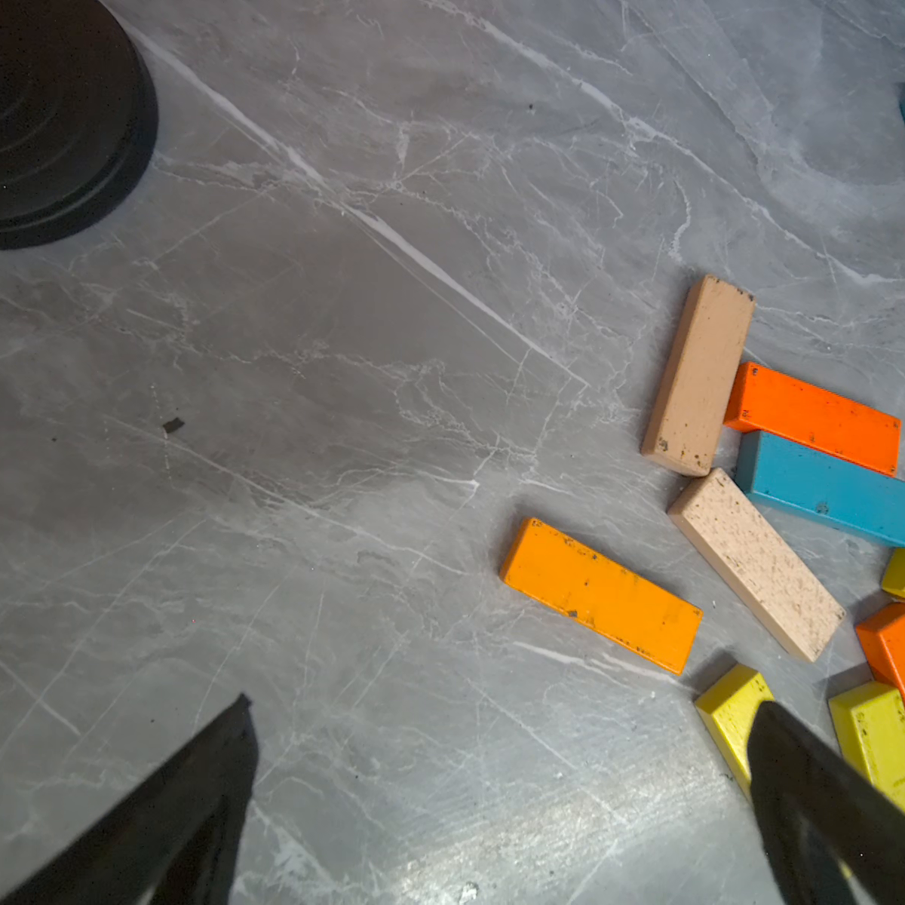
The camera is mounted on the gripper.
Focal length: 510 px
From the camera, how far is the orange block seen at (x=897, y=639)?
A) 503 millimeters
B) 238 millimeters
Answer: B) 238 millimeters
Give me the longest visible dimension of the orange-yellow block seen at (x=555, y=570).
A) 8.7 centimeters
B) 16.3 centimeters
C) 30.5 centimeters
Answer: A) 8.7 centimeters
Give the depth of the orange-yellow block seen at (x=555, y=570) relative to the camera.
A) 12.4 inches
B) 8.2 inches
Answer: B) 8.2 inches
